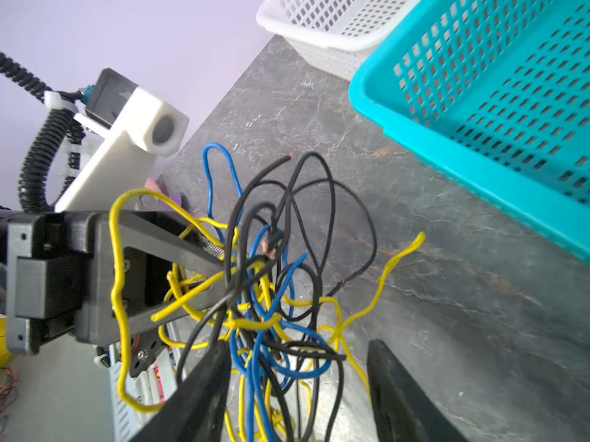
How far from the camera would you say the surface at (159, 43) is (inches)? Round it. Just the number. 19
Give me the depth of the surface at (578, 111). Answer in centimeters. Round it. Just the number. 20
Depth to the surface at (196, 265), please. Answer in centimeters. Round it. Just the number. 15
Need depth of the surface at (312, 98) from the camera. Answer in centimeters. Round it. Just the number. 39
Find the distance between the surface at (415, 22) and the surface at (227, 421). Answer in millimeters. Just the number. 264
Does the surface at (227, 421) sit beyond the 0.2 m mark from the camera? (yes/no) No
